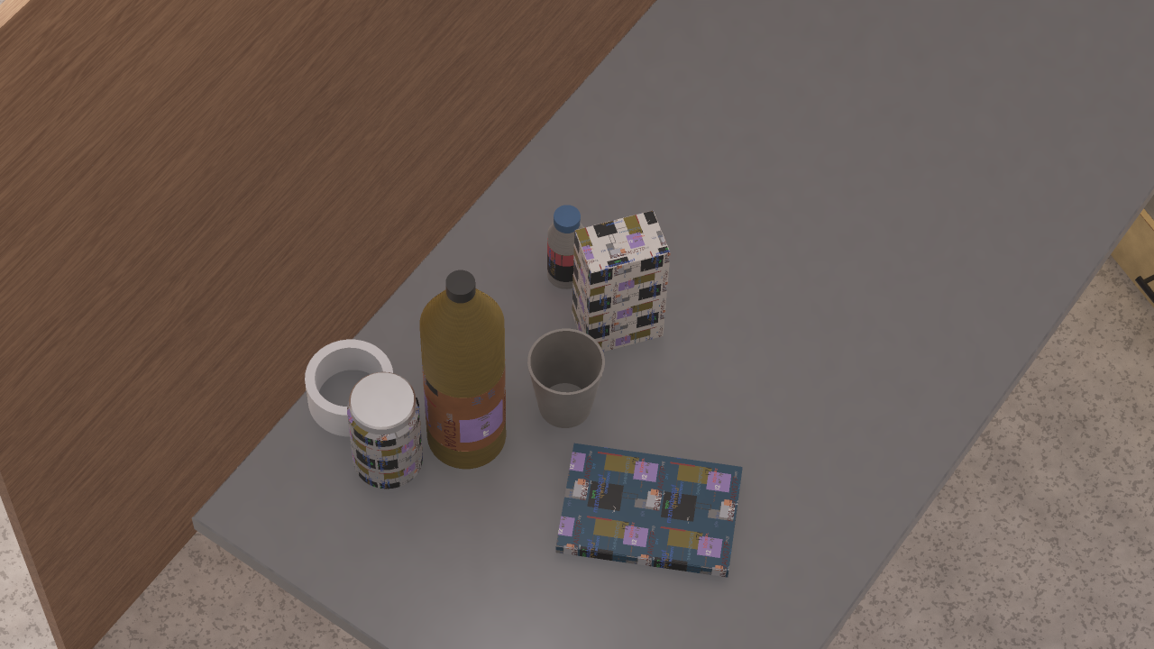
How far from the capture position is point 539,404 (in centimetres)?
278.6

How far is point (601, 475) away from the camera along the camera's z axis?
2.759 meters

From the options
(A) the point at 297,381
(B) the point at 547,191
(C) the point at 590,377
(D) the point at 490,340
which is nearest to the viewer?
(D) the point at 490,340

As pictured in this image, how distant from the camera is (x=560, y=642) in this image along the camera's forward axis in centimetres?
267.1

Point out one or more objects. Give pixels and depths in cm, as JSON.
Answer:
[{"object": "bottle", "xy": [463, 373], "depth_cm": 260.5}]

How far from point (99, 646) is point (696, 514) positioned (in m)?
1.156

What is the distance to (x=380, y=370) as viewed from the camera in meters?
2.806

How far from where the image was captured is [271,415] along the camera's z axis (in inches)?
143.54

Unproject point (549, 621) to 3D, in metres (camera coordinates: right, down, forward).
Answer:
(-0.029, 0.316, 2.683)

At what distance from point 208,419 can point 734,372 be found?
92.2 cm

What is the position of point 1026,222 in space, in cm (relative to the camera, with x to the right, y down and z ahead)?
(52.9, -12.0, 296.7)

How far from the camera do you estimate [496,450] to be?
2.775 m

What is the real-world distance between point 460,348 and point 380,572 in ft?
0.961

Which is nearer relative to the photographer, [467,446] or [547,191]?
[467,446]

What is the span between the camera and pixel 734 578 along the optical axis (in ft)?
8.904

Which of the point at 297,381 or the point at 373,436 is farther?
the point at 297,381

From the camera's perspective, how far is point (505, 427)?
2.776 m

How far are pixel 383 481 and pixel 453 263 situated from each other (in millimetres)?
308
